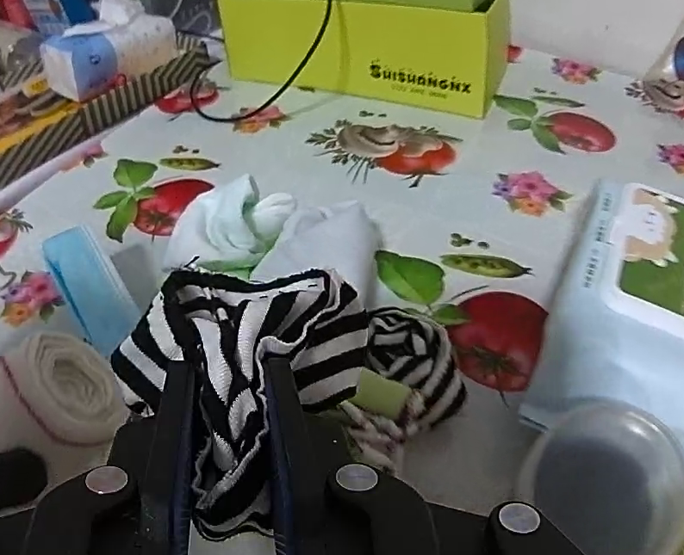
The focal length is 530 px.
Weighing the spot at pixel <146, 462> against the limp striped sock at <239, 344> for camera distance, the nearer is the spot at pixel <146, 462>.
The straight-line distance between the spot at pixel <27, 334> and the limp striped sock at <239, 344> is 23.9 cm.
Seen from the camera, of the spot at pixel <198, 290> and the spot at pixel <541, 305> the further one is the spot at pixel <541, 305>.
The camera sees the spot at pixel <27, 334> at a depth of 28.7 cm.
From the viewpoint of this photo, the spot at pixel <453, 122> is 44.3 cm away.
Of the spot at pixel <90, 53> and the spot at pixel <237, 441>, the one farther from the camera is the spot at pixel <90, 53>.
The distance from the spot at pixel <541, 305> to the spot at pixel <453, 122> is 21.1 cm.
